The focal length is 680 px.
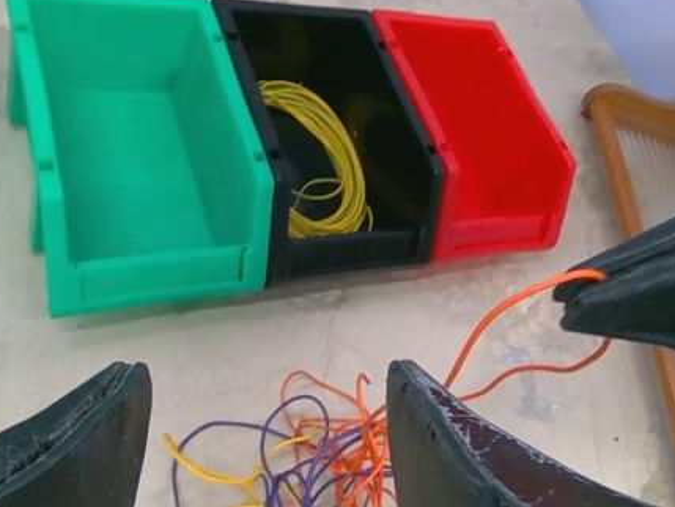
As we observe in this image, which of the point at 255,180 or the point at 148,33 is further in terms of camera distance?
the point at 148,33

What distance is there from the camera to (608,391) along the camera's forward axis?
0.506m

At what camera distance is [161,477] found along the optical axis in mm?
342

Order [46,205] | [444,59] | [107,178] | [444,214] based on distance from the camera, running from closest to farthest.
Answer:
1. [46,205]
2. [107,178]
3. [444,214]
4. [444,59]

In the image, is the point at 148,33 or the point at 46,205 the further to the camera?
the point at 148,33

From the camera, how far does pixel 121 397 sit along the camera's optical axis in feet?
0.388

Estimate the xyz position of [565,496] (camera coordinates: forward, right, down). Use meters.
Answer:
(0.077, 0.026, 0.027)

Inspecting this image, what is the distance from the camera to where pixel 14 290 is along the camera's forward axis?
1.175 ft

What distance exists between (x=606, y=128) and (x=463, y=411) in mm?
587

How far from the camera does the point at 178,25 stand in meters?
0.418

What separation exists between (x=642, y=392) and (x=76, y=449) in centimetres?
50.7

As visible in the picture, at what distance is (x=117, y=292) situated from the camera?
0.345m

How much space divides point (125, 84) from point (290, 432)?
0.826 feet

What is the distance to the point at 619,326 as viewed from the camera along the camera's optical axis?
0.185 metres

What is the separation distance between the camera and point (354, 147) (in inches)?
19.90

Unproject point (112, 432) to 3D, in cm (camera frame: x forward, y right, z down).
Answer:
(11.3, -3.9, 3.0)

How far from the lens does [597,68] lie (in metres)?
0.735

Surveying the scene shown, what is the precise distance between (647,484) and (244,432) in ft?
0.957

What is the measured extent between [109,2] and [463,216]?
0.969ft

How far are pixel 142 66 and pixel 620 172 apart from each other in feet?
1.373

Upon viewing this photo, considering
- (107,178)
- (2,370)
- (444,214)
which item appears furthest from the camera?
(444,214)

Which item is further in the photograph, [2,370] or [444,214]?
[444,214]

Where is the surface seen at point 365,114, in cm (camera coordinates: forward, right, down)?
(48.7, 1.9, -9.9)
